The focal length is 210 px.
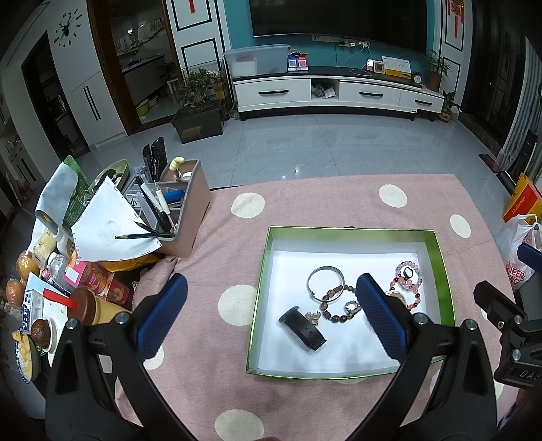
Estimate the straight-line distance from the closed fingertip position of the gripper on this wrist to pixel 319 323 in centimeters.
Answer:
20.0

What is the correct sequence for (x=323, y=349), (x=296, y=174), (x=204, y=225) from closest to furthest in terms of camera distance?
(x=323, y=349) < (x=204, y=225) < (x=296, y=174)

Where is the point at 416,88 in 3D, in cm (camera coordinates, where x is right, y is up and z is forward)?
(131.6, 113.8, 127.0)

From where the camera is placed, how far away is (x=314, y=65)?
1508mm

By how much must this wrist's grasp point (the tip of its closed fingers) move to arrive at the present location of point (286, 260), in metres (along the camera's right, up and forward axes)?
(0.026, -0.040, 0.211)

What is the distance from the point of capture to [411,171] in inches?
43.75

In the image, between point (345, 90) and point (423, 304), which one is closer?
point (423, 304)

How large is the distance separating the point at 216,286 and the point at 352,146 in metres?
1.304

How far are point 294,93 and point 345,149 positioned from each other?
0.633m

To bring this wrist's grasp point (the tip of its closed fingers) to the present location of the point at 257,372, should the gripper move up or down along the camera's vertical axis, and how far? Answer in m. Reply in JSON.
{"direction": "down", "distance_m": 0.138}

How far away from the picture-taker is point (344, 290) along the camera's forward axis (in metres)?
0.296

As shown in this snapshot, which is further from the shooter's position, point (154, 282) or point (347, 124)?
point (347, 124)

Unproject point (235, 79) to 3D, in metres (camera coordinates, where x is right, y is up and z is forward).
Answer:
(-0.271, 1.048, 1.350)

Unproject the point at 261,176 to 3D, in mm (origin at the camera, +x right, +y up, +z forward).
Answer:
(-57, 217, 1165)

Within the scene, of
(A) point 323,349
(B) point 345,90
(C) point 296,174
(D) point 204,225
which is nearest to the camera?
(A) point 323,349

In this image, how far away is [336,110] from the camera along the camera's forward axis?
1584 millimetres

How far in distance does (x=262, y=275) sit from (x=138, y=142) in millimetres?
2179

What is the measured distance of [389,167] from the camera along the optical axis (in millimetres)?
1146

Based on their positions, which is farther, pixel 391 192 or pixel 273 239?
pixel 391 192

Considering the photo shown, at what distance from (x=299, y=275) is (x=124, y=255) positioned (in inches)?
11.06

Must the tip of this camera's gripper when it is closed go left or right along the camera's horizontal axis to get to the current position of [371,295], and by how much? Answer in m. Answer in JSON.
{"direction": "right", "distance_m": 0.050}

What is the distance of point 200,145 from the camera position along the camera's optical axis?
1.477 metres

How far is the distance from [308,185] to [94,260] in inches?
16.84

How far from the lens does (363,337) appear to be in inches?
9.63

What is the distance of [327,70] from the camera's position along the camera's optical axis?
1384 mm

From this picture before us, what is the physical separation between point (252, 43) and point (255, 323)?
1.954m

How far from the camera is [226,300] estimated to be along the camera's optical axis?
308mm
